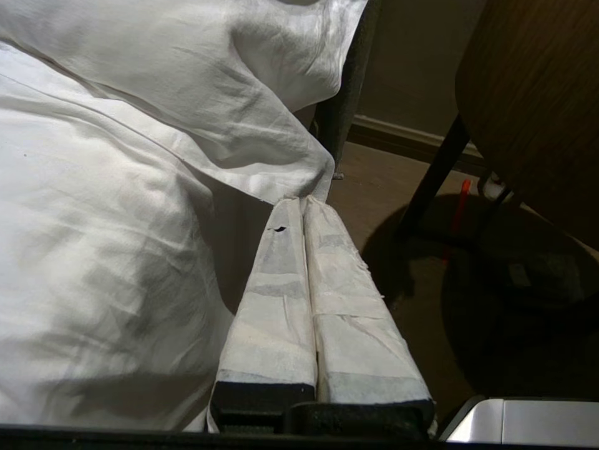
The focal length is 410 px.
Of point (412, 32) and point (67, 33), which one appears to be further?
point (412, 32)

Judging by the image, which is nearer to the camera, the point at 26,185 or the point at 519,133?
the point at 26,185

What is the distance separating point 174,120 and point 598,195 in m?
0.32

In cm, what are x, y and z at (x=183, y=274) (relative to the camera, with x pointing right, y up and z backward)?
(-7.1, -3.0, -24.0)

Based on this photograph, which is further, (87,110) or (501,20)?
(501,20)

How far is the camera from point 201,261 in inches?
10.77

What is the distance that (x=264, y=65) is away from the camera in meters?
0.26

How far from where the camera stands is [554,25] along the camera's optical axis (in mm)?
309

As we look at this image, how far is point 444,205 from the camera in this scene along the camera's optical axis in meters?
0.92

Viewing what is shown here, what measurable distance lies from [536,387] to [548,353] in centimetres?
7.1

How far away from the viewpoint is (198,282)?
26.7cm

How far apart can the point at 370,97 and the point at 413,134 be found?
0.456 feet

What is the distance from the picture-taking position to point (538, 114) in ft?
1.12

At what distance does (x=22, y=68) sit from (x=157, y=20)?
0.280ft

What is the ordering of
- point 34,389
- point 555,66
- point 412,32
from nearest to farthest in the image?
point 34,389, point 555,66, point 412,32

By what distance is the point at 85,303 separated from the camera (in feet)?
0.59

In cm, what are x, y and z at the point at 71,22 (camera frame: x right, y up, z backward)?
(-12.4, 11.0, -21.0)

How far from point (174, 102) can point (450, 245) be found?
0.75m

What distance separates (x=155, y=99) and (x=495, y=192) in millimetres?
865

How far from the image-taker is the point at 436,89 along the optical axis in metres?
0.86

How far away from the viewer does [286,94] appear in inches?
11.83

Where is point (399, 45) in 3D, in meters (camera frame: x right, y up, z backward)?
(0.186, 0.337, -0.790)

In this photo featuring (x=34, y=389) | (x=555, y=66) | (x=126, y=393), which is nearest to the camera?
(x=34, y=389)
